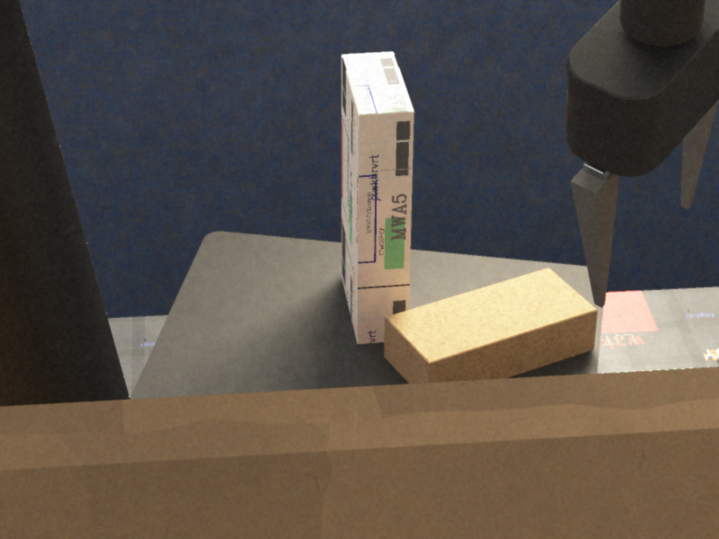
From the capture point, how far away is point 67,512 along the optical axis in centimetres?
34.3

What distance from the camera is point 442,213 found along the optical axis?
1636 millimetres

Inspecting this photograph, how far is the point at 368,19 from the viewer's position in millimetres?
1522

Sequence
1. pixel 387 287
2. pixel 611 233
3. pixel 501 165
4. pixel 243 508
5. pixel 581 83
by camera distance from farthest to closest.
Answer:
pixel 501 165
pixel 387 287
pixel 611 233
pixel 581 83
pixel 243 508

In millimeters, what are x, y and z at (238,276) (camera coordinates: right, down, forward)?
(-88, 5, 1293)

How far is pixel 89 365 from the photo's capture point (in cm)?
45.7

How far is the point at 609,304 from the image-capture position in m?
1.266

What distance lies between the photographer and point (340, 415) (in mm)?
351

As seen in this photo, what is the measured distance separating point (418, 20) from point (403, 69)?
48mm

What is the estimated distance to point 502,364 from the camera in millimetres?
1181

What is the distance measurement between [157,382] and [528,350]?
0.249 metres

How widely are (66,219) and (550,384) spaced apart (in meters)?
0.138

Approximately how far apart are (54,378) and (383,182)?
2.356ft

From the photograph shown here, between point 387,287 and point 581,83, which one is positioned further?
point 387,287

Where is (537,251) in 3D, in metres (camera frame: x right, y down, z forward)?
(0.167, -0.016, 1.670)

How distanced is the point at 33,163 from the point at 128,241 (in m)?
1.214

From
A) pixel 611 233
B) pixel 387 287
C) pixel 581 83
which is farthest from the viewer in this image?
pixel 387 287

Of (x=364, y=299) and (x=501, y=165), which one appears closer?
(x=364, y=299)

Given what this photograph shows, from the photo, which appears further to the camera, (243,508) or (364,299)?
(364,299)

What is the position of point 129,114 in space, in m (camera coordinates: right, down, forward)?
(-0.200, -0.135, 1.549)

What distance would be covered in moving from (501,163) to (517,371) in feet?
1.492

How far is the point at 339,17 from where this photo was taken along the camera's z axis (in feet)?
4.983

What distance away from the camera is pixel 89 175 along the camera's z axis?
5.176ft
